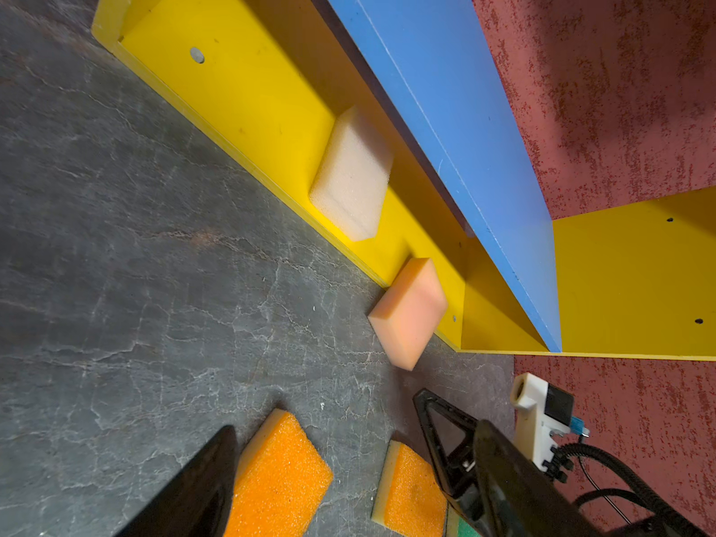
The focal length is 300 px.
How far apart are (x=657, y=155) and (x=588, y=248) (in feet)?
0.70

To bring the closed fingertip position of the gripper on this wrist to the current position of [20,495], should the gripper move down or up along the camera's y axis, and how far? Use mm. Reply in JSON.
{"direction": "down", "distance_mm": 44}

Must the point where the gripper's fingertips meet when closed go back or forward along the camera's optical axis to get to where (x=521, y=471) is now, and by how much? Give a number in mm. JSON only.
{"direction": "back", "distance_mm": 22}

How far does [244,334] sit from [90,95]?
0.16 metres

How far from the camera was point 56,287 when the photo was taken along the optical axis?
15.1cm

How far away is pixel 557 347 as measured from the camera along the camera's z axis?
378mm

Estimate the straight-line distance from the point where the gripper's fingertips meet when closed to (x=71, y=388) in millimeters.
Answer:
153

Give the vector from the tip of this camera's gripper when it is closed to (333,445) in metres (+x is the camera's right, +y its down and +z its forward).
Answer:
(-0.021, 0.098, 0.177)

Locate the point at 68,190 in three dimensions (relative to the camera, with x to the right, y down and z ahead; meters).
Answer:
(-0.153, -0.038, 0.159)

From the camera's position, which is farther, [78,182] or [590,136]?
[590,136]

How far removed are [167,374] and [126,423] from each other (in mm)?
28

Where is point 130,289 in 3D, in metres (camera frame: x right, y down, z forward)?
(-0.131, 0.011, 0.174)

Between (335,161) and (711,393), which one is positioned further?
(711,393)

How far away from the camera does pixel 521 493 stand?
0.225ft

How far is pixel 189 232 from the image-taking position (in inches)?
7.98

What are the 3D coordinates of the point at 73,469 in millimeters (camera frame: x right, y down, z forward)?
(-139, 92, 147)

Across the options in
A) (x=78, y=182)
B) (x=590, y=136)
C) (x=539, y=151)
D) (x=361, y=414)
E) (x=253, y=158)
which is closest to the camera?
(x=78, y=182)

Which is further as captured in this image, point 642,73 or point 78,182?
point 642,73

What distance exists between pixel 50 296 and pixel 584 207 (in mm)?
764

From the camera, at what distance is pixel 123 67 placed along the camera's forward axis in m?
0.19

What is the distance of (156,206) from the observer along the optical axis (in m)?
0.19

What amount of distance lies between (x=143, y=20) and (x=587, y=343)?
0.51 metres

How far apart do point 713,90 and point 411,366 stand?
20.10 inches

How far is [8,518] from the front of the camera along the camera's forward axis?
131mm

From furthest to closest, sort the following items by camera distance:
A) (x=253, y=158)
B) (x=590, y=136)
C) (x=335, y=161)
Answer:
(x=590, y=136), (x=335, y=161), (x=253, y=158)

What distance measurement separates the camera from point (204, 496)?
0.242ft

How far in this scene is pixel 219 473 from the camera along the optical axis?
0.08 m
